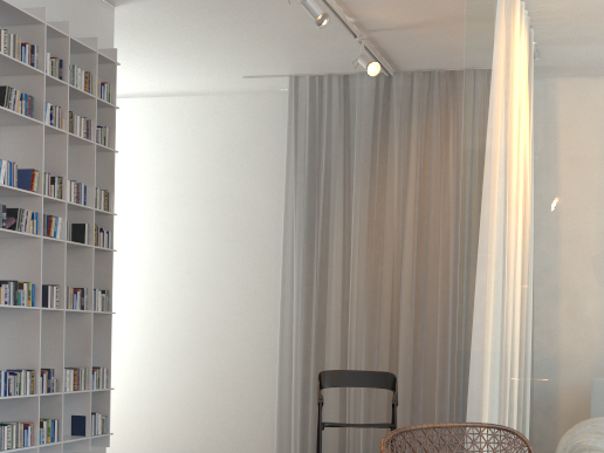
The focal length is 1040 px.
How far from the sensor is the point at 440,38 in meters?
6.37

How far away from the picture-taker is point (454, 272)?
6953 mm

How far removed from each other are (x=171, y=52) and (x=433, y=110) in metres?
1.75

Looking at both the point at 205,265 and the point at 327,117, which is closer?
the point at 327,117

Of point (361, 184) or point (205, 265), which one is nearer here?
point (361, 184)

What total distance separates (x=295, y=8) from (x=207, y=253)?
2.43 meters

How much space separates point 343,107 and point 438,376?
6.45 feet

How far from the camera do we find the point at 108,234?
5.50 meters

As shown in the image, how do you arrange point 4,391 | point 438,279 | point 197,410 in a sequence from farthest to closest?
point 197,410
point 438,279
point 4,391

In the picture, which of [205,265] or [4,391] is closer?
[4,391]

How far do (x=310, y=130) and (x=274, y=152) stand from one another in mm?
532

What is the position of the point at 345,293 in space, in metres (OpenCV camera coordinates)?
(0.30, 0.46, 7.11)

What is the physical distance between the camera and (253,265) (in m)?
7.71

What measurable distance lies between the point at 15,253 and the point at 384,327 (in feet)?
9.46

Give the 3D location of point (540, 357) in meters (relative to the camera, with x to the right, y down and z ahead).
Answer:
(0.89, 0.48, 3.79)

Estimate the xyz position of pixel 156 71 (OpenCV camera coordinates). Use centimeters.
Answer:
(-100, -105, 749)

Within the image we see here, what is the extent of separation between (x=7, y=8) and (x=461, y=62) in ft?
10.3

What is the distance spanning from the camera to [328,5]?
5.84 meters

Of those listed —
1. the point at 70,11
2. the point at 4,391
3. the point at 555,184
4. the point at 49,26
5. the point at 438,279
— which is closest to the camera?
the point at 555,184

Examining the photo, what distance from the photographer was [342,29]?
248 inches

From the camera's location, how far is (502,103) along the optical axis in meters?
3.94

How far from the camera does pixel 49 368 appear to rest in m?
5.03

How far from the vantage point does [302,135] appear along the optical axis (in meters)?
7.33
